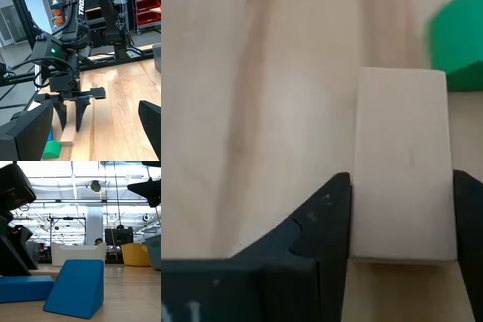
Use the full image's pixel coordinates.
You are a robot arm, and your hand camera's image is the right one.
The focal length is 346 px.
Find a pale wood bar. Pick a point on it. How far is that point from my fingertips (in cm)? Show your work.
Where the fingertips would meet: pixel (395, 194), depth ≈ 11.0 cm
Pale wood bar: pixel (404, 163), depth ≈ 9.6 cm
Ahead = object depth - fingertip depth = 9.6 - 11.0 = -1.4 cm
Right of the fingertips ≈ 0.1 cm
Down from the fingertips ≈ -1.1 cm
Total distance = √(ahead² + right² + down²) = √((-1.4)² + 0.1² + (-1.1)²) = 1.8 cm
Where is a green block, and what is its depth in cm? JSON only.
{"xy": [482, 42], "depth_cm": 10.4}
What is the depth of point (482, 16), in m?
0.108
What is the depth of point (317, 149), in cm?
10.4
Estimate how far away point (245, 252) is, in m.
0.061
